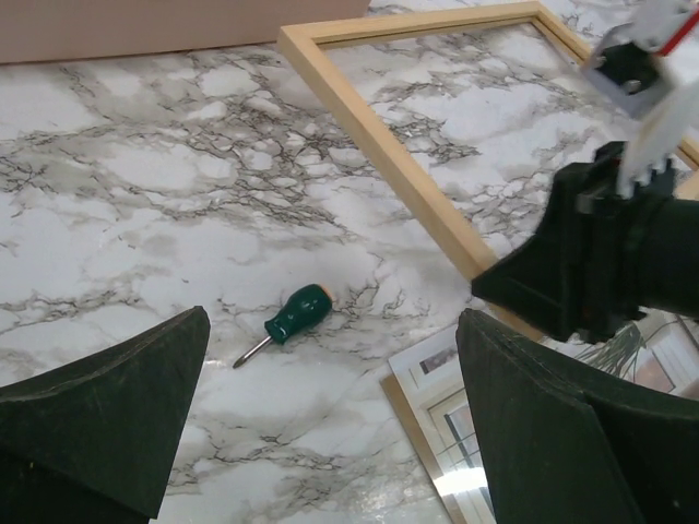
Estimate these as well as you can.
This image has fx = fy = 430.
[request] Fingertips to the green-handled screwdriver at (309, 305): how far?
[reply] roughly 21.0 cm
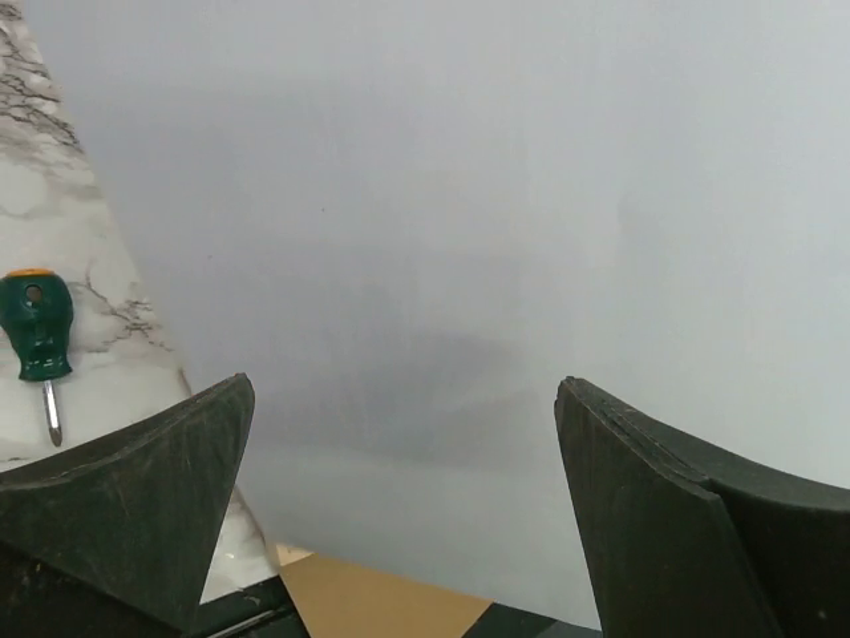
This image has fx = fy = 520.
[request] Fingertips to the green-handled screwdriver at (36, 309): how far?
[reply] roughly 23.9 cm
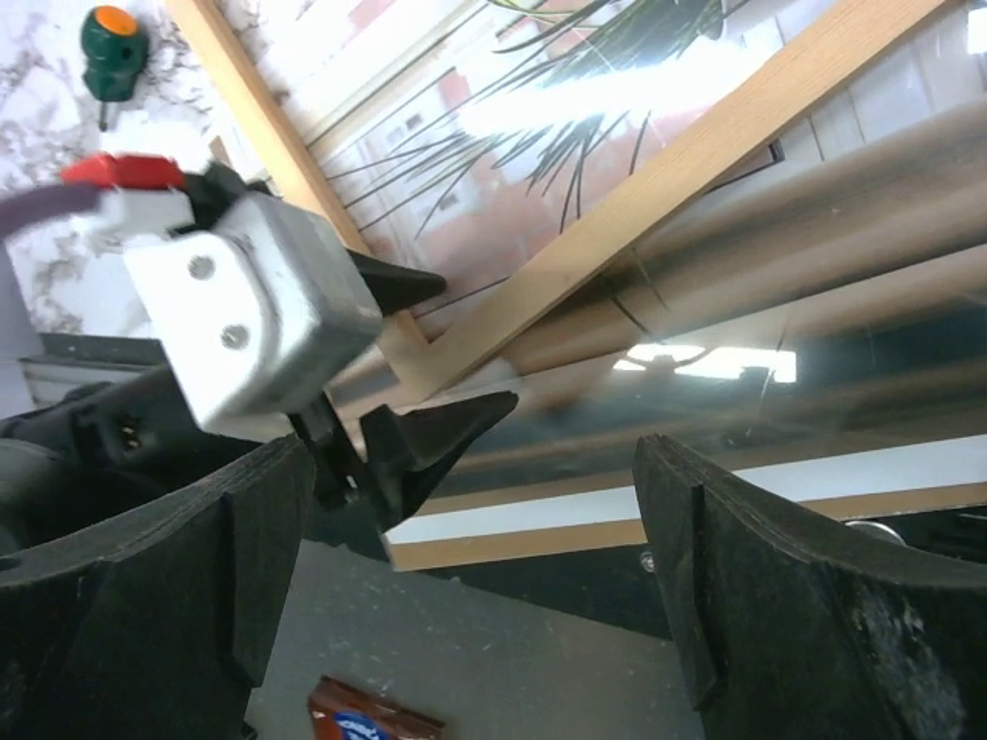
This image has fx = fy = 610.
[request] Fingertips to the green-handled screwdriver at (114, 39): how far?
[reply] roughly 39.3 cm
